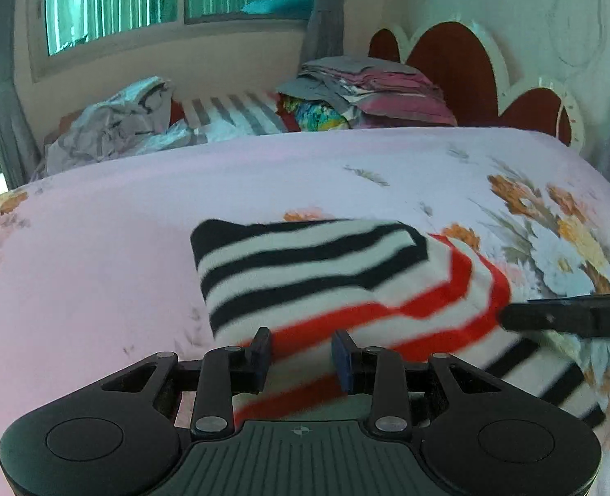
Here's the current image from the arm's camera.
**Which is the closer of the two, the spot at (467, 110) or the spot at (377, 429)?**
the spot at (377, 429)

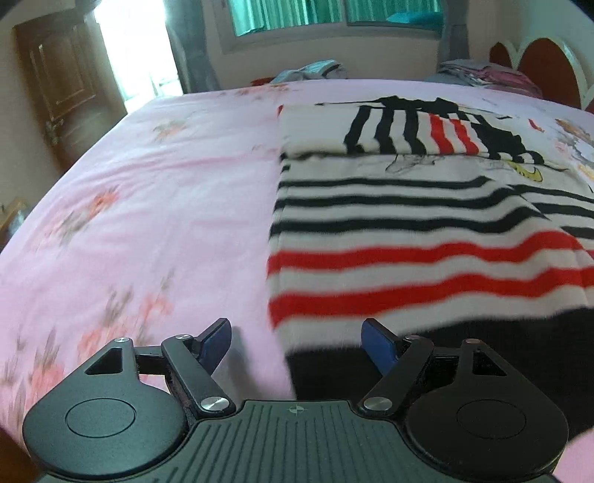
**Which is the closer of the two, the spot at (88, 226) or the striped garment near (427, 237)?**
the striped garment near (427, 237)

